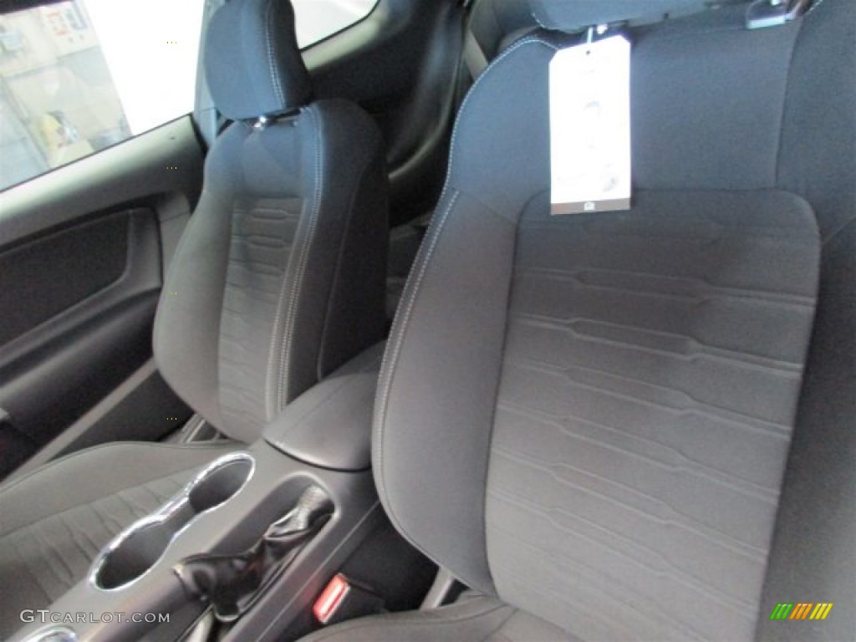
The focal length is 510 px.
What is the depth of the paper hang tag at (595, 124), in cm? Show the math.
Opposite edges: (590, 40), (589, 212)
Actual span ≈ 19.5 cm
Span in the image = √((590 - 589)² + (212 - 40)²) = 172 px
Depth = focal length × actual span / span in the image = 510 × 19.5 / 172 = 57.8 cm
